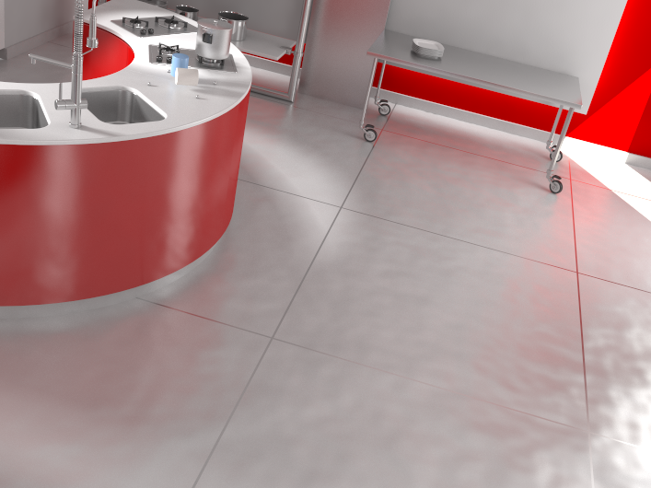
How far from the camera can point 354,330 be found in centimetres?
401

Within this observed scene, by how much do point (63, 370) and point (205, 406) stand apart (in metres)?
0.61

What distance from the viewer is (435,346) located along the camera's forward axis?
4018 mm

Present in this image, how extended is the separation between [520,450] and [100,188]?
2.09m

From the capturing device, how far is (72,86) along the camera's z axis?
3269mm

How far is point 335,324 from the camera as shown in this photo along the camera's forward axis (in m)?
4.03

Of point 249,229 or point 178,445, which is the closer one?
point 178,445

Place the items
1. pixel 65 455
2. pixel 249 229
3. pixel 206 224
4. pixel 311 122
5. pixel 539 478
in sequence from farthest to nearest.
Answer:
pixel 311 122
pixel 249 229
pixel 206 224
pixel 539 478
pixel 65 455

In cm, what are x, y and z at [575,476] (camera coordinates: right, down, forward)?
(104, 97, 340)

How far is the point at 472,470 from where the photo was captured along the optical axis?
331 centimetres

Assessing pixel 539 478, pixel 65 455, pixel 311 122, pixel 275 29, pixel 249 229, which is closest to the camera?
pixel 65 455

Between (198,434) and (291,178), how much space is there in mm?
2471

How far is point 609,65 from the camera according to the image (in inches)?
255

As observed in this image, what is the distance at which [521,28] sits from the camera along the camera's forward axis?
623cm

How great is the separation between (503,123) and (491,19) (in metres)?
0.97

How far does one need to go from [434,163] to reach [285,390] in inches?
116

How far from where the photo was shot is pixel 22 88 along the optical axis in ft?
11.8

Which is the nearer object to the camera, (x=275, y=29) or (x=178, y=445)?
(x=178, y=445)

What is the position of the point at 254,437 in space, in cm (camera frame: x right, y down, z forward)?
(-28, 77, 325)

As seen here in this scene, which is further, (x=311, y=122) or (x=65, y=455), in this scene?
(x=311, y=122)

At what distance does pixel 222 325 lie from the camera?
3.85m

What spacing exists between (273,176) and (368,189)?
2.09 feet

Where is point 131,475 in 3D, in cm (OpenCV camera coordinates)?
(-71, 84, 298)
